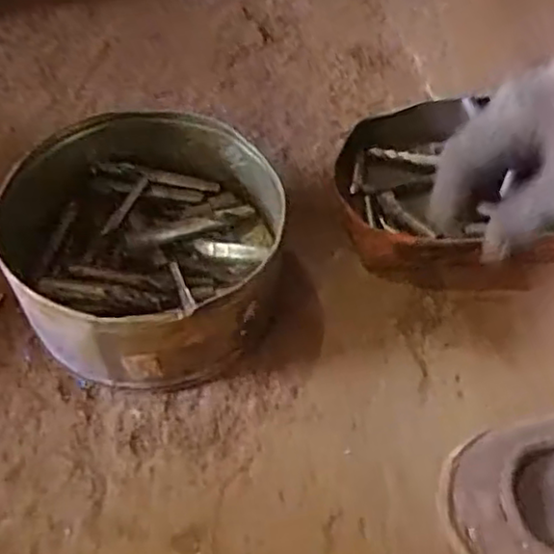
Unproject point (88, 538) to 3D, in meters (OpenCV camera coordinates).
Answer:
(-0.112, 0.154, 0.417)

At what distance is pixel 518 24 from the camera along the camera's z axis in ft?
2.432

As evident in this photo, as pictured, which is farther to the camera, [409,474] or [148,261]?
[148,261]

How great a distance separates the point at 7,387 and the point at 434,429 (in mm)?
287

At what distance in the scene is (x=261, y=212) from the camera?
0.535 metres

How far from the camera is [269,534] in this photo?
0.421 meters

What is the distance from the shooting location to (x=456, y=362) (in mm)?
484

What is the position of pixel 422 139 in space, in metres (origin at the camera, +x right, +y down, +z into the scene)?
(0.126, -0.120, 0.581)

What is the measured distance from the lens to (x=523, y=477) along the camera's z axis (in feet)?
1.256

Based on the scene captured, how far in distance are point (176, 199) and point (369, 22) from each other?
0.333m

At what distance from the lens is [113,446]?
0.450m

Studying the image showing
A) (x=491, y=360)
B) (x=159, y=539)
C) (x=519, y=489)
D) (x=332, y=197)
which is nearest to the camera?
(x=519, y=489)

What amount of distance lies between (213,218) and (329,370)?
14.6 cm

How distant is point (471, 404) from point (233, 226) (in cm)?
21.7

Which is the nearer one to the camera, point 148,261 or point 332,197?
point 148,261

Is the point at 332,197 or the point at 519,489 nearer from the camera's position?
the point at 519,489

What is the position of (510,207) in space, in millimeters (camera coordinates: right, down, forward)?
(135, -40, 387)

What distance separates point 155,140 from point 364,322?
0.208 m

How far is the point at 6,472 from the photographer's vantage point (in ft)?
1.429

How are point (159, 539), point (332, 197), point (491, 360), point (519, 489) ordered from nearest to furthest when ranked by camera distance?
1. point (519, 489)
2. point (159, 539)
3. point (491, 360)
4. point (332, 197)

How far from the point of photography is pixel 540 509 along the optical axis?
37.2 centimetres

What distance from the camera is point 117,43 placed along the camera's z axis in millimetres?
666

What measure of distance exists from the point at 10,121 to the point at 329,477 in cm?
41.8
